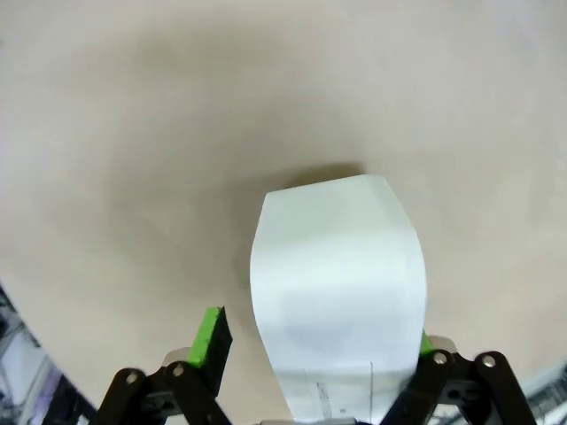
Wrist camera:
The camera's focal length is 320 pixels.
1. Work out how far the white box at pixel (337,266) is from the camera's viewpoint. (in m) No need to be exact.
0.08 meters
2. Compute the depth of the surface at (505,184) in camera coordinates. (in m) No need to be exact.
0.15 meters
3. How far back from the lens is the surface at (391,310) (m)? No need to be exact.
0.08 meters
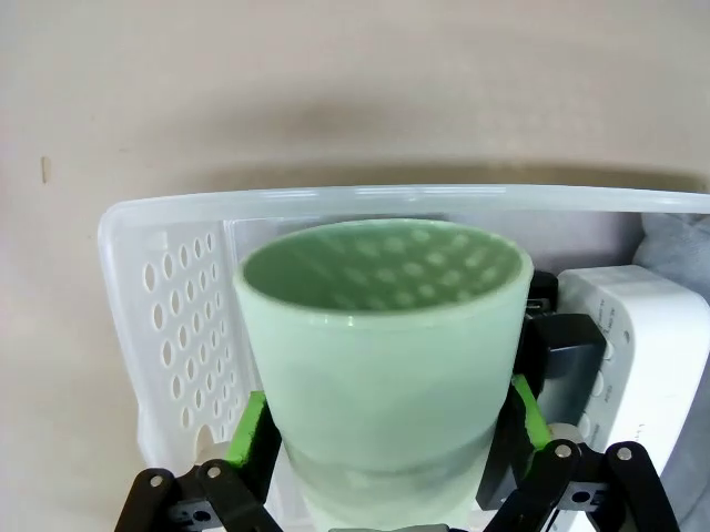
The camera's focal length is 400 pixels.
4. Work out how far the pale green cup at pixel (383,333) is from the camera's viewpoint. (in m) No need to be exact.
0.08 meters
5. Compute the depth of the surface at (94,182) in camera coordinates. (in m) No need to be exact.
0.15 meters
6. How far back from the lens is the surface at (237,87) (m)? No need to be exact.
0.15 meters
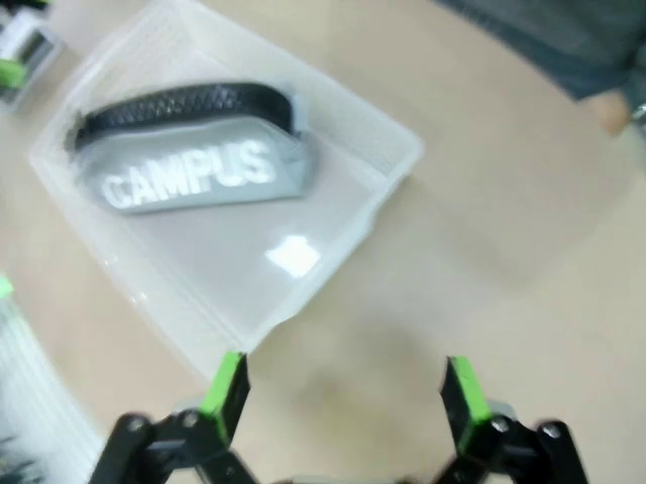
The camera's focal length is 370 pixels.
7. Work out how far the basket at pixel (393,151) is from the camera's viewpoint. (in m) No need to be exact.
0.26 meters
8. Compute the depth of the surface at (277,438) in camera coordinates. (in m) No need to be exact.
0.28 meters
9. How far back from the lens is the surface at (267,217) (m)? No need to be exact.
0.31 meters
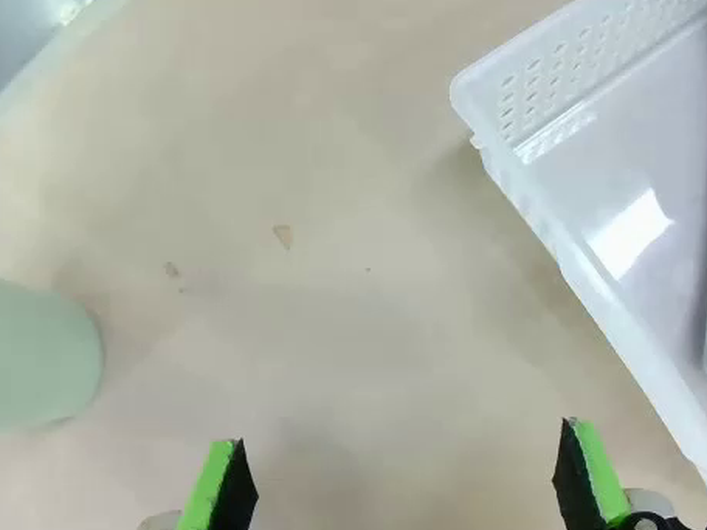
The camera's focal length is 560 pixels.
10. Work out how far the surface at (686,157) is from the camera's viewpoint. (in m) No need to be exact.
0.23 meters
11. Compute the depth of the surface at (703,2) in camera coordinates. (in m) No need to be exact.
0.22 meters
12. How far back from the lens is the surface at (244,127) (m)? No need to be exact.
0.28 meters
